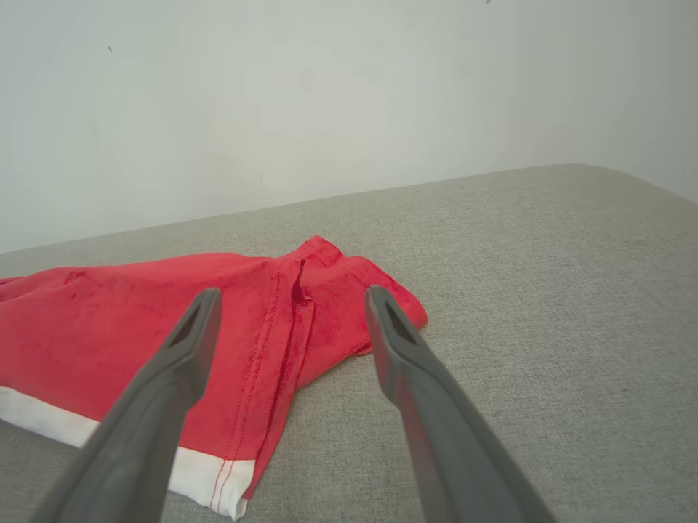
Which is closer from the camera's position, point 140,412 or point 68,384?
point 140,412

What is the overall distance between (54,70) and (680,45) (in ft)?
3.26

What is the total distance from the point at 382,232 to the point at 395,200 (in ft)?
0.30

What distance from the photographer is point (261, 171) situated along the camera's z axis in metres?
0.64

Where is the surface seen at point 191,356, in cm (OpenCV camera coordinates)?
(-3.7, 2.2, 7.8)

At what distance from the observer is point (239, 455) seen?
176 millimetres

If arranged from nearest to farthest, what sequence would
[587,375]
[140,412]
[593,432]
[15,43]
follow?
[140,412] < [593,432] < [587,375] < [15,43]

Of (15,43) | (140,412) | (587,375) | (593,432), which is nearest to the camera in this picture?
(140,412)

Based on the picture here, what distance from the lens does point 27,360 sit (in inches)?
7.23

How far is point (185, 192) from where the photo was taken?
0.65 metres

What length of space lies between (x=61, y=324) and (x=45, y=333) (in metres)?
0.01

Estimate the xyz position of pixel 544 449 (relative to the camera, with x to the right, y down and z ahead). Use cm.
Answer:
(9.6, 9.3, 17.6)

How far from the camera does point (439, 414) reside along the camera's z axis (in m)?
0.07

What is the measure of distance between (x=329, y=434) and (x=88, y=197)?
709mm

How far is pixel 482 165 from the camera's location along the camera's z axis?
66.0cm

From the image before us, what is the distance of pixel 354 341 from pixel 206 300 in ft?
0.46

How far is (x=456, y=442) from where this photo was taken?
0.210ft

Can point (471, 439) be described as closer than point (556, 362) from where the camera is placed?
Yes

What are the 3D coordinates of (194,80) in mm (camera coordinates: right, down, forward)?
(-253, -297, 571)

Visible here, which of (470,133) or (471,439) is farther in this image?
(470,133)

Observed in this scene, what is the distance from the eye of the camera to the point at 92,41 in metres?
0.53

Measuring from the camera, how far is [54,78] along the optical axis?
0.55m

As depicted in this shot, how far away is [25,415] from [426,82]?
64.3 centimetres
